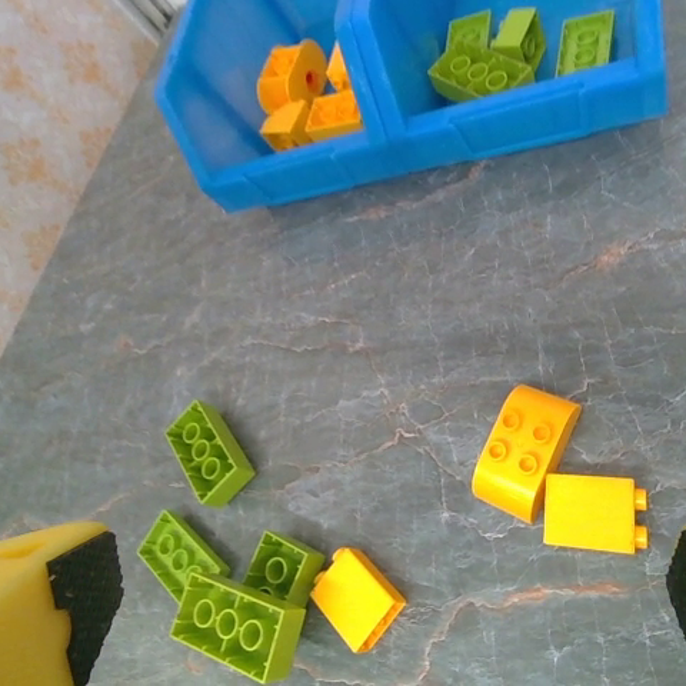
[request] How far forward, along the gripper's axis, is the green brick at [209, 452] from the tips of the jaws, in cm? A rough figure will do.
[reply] About 21cm
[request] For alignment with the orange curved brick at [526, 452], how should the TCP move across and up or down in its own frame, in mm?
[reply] 64mm right, 92mm down
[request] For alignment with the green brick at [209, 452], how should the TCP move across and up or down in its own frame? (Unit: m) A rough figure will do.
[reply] 0.11m left, 0.14m down
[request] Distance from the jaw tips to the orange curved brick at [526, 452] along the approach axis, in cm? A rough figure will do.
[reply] About 15cm
